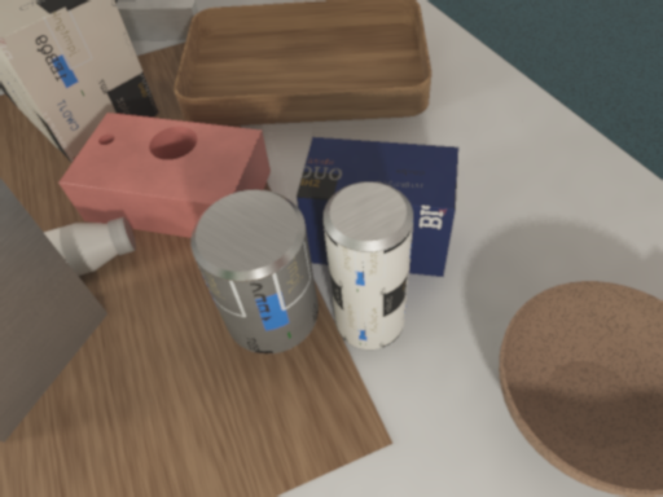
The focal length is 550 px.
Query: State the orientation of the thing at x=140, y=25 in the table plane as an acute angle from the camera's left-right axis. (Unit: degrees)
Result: 5 deg
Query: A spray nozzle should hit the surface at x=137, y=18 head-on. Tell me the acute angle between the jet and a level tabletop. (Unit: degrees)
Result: 0 deg
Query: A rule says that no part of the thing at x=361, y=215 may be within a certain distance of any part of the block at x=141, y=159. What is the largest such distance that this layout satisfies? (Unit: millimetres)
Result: 109 millimeters
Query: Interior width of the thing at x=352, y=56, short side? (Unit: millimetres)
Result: 163 millimeters
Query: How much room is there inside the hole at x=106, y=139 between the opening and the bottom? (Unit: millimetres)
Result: 8 millimeters
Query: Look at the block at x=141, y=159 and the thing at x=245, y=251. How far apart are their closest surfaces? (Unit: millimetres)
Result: 40 millimeters
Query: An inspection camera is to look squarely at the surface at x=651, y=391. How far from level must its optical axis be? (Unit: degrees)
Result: 60 deg
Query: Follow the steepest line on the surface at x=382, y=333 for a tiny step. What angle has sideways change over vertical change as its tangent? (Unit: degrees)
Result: 0 deg
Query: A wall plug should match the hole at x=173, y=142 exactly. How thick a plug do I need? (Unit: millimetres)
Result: 43 millimeters
